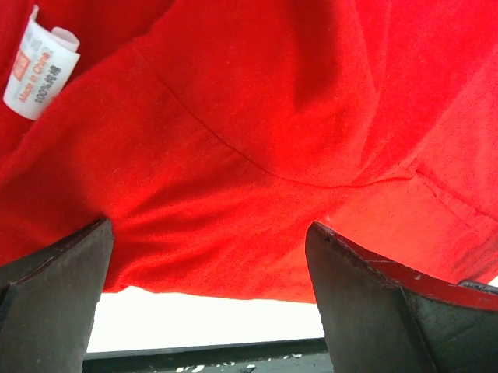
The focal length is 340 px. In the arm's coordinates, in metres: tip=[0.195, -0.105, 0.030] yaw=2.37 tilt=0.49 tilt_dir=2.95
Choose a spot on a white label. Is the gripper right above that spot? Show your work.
White label: pixel (38, 66)
Where the gripper would land: (194, 213)
Error right in the picture: about -0.050 m
Error up in the picture: about 0.071 m
Picture right, in the arm's axes = (cos(yaw), sin(yaw)) = (cos(2.37), sin(2.37)) = (-0.717, 0.697)
Picture up, in the arm's axes = (-sin(yaw), cos(yaw)) = (-0.697, -0.717)
Move = error right * picture right + error up * picture up = -0.050 * (-0.717, 0.697) + 0.071 * (-0.697, -0.717) = (-0.014, -0.086) m
Target = tip + move = (0.195, -0.105) + (-0.014, -0.086) = (0.181, -0.191) m
Length of the move = sqrt((-0.014)^2 + (-0.086)^2) = 0.087 m
Lined up (within 0.02 m)? 0.087 >= 0.02, so no
